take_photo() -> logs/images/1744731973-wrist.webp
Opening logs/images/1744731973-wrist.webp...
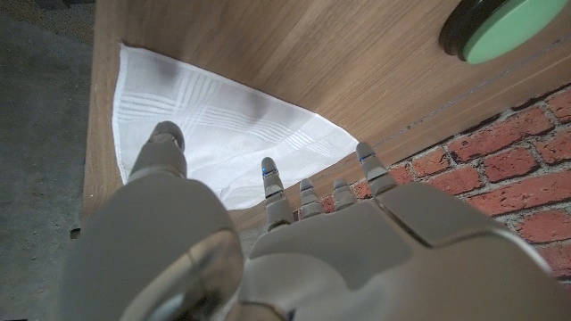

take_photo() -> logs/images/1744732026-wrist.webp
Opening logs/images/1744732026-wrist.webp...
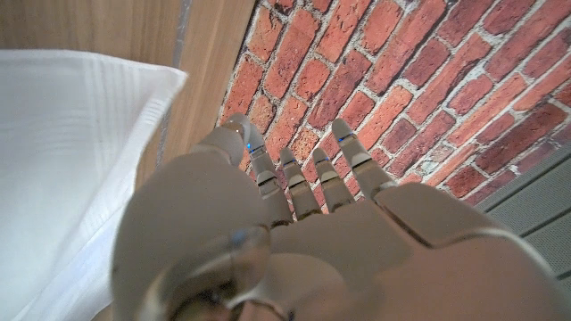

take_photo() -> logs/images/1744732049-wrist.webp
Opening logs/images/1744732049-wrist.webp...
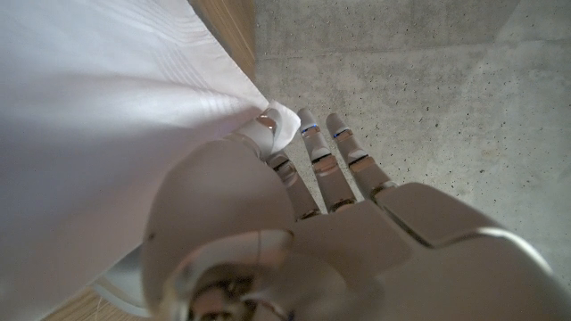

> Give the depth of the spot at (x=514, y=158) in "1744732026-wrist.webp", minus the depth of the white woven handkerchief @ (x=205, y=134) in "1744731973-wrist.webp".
29.4 centimeters
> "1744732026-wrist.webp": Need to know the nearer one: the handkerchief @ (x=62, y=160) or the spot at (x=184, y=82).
The handkerchief @ (x=62, y=160)
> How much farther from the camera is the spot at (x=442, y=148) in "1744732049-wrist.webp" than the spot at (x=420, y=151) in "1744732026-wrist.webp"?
8.8 centimeters
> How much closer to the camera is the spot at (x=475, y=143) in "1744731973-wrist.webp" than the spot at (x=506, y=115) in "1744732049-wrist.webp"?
8.5 centimeters
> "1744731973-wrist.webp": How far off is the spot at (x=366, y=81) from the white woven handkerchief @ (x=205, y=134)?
19.7 centimeters
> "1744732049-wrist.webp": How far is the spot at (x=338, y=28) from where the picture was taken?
64.8 centimeters
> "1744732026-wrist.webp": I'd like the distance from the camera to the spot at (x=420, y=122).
50.6 centimeters
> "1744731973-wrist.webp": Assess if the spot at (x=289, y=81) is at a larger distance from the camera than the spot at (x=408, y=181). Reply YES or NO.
NO
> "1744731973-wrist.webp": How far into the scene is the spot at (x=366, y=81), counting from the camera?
23.2 centimeters
